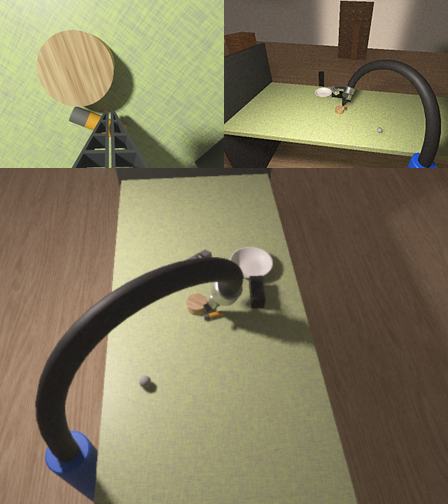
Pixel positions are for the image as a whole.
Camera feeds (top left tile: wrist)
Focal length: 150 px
Prompt: Does the camera see the cylinder @ 75,68 from a shorter distance than the battery @ 86,119?
A) No
B) Yes
Response: B

Prompt: How far is the spot at pixel 213,1 from where the picture was taken?
A) 22.1 cm
B) 10.9 cm
C) 5.4 cm
Response: B

Prompt: what is distance of the spot at pixel 147,91 to the camera
A) 7.3 cm
B) 13.0 cm
Response: B

Prompt: Can you tell how far the spot at pixel 158,0 is from the camera?
A) 11.1 cm
B) 18.8 cm
C) 3.8 cm
D) 6.5 cm
Response: A

Prompt: How far away does the spot at pixel 102,53 sit from the point where this was shot?
A) 83.6 cm
B) 9.7 cm
C) 40.8 cm
D) 19.9 cm
Response: B

Prompt: Not the pixel distance, the real one: how far is the cylinder @ 75,68 from the battery @ 86,119?
A) 1.9 cm
B) 7.6 cm
C) 3.0 cm
D) 4.8 cm
Response: D

Prompt: What's the camera depth reading for the spot at pixel 172,88?
A) 41.0 cm
B) 22.9 cm
C) 12.8 cm
D) 7.2 cm
Response: C

Prompt: distance camera the spot at pixel 38,50
A) 52.0 cm
B) 12.4 cm
C) 20.0 cm
D) 32.3 cm
Response: B

